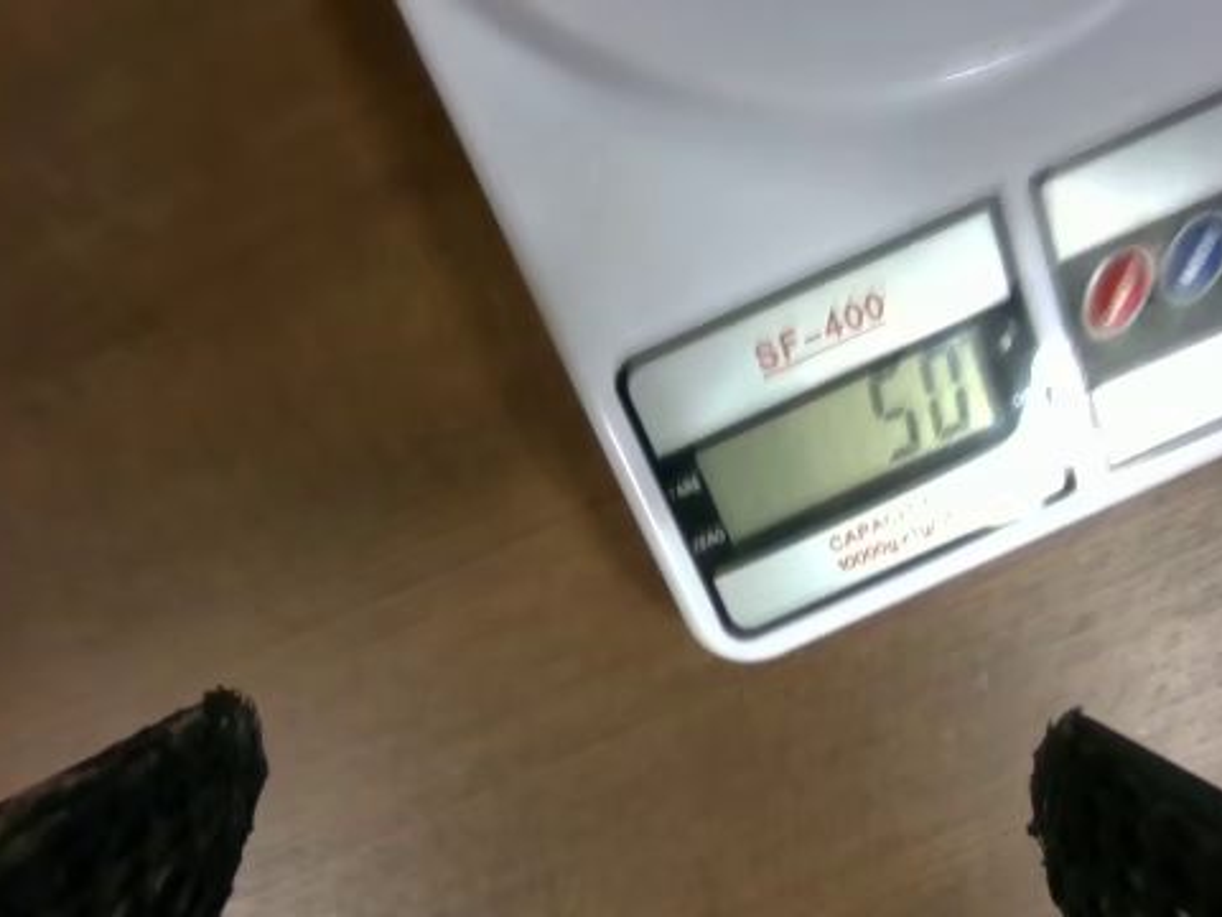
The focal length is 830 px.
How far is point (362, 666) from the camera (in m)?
0.164
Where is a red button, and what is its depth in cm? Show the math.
Pixel: (1123, 281)
Edges: (1092, 331), (1145, 251)
Size in pixels = √((1145 - 1092)² + (331 - 251)²) = 96 px
Actual size ≈ 1.6 cm
Distance = focal length × actual size / size in pixels = 830 × 1.6 / 96 = 13.8 cm
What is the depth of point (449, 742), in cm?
16.8
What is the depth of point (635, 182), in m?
0.128
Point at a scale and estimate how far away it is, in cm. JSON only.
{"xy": [963, 253], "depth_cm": 13.6}
